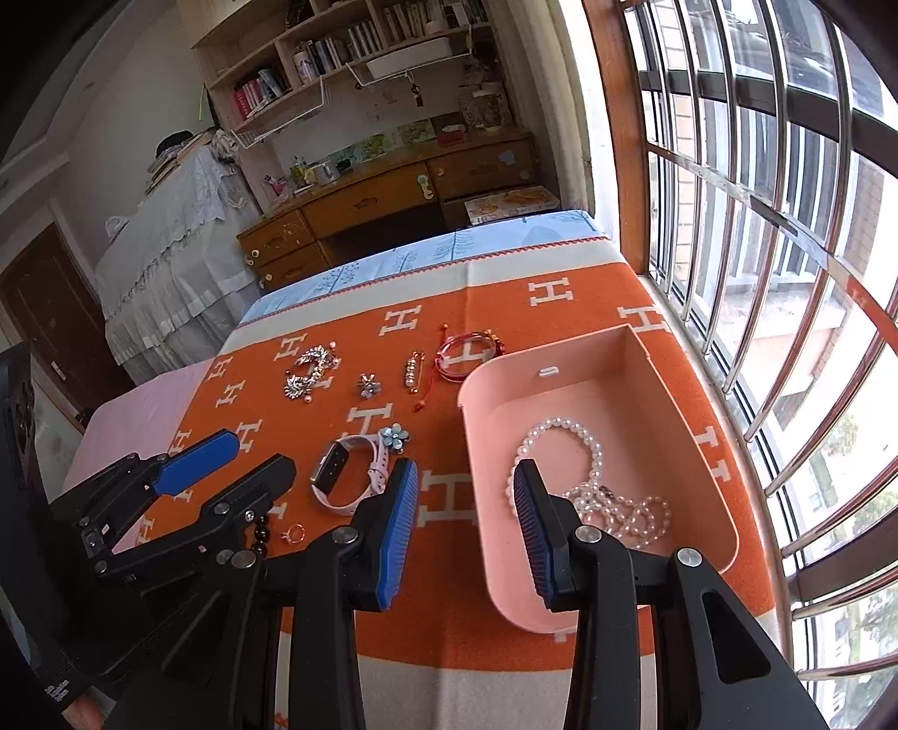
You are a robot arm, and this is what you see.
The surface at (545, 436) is 0.000 m above the work surface.
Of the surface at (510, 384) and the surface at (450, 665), the surface at (450, 665) is lower.
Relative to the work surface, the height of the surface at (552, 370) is 0.027 m.
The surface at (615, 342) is 0.037 m above the work surface.
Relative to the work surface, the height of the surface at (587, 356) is 0.030 m.
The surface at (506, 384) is 0.023 m above the work surface.
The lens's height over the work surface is 0.213 m.
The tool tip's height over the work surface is 0.097 m.
